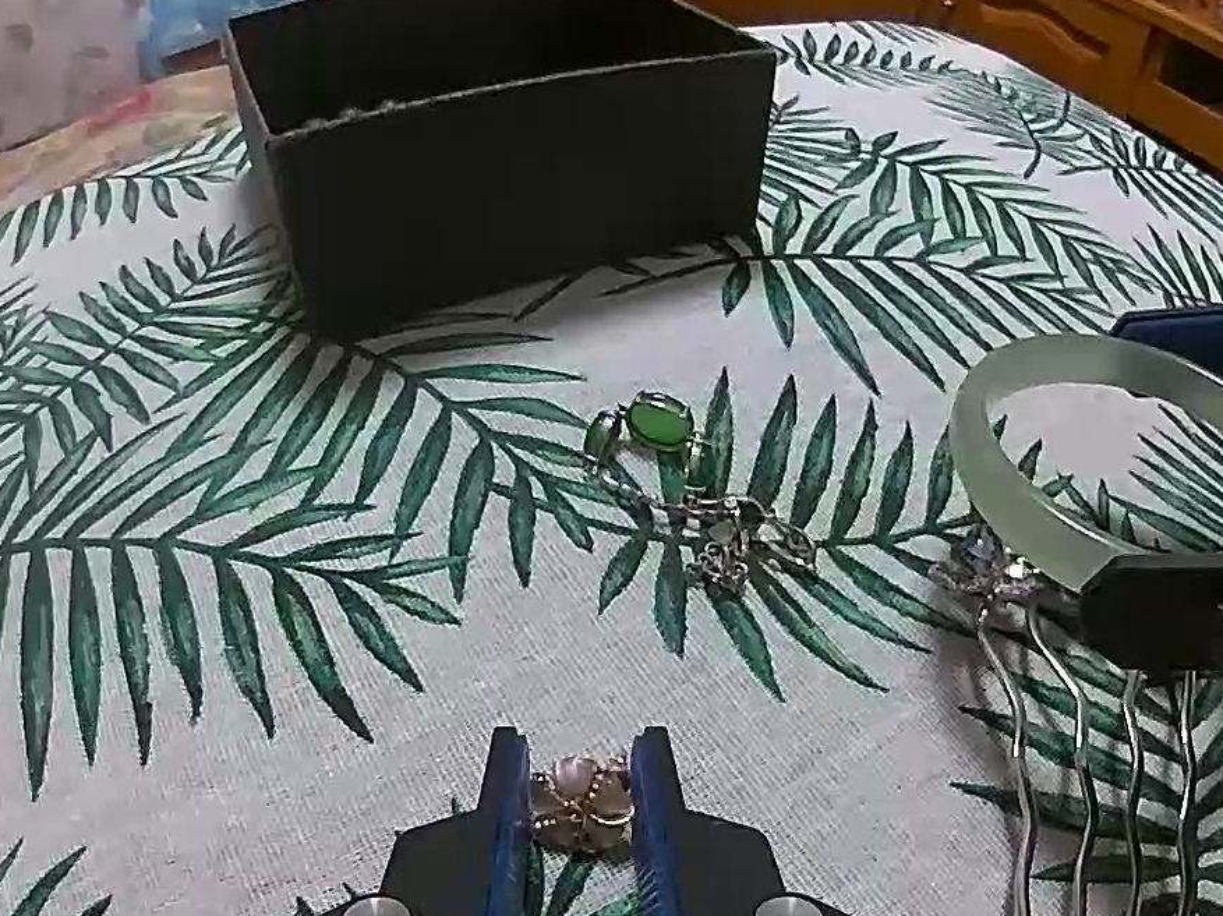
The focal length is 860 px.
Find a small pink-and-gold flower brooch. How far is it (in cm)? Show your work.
Location: (580, 810)
Opposite edges: (579, 854), (583, 755)
Apparent span = √((583 − 579)² + (854 − 755)²) = 99 px
Physical span ≈ 1.5 cm
Depth = focal length × physical span / apparent span = 860 × 1.5 / 99 = 13.0 cm
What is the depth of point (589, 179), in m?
0.20
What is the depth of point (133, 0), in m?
1.46
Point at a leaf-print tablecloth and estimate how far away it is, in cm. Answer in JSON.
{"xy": [96, 682], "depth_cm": 14.0}
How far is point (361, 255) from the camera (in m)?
0.18
